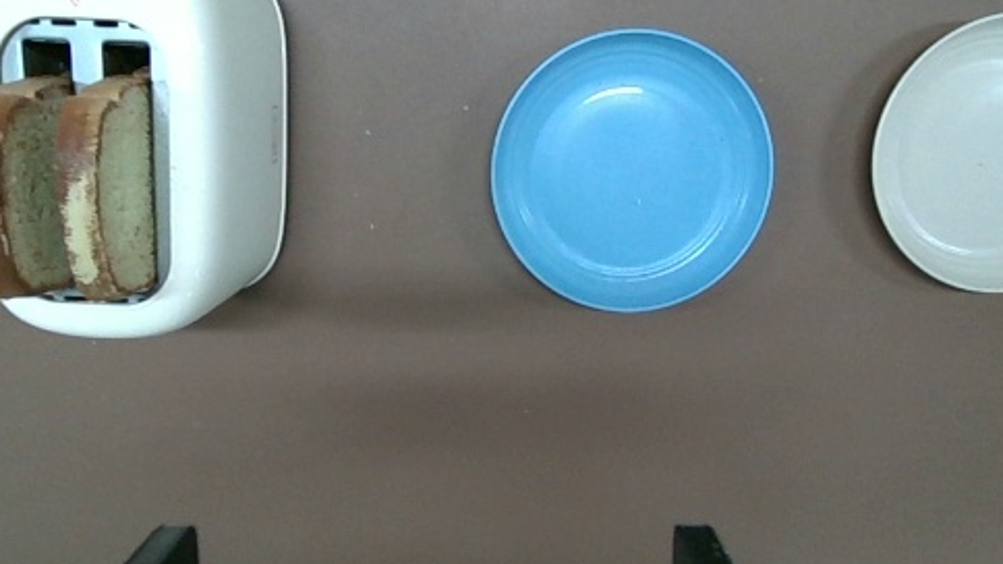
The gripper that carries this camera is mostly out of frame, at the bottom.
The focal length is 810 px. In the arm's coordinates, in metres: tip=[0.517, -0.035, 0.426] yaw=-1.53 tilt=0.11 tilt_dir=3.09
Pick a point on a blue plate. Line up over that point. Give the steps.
Blue plate: at (633, 156)
Going straight down, the gripper lands at: (481, 206)
Offset right in the image ≈ 0.110 m
Offset up in the image ≈ 0.036 m
Image right, in the arm's axes = (cos(yaw), sin(yaw)) = (cos(-1.53), sin(-1.53)) = (0.041, -0.999)
Image up, in the arm's axes = (-sin(yaw), cos(yaw)) = (0.999, 0.041)
Move = offset right × image right + offset up × image up = 0.110 × (0.041, -0.999) + 0.036 × (0.999, 0.041) = (0.040, -0.108) m
Target = tip + move = (0.517, -0.035) + (0.040, -0.108) = (0.557, -0.143) m
Length of the move = √(0.040² + (-0.108)²) = 0.115 m
Lined up already (within 0.02 m)? 0.115 ≥ 0.02, so no
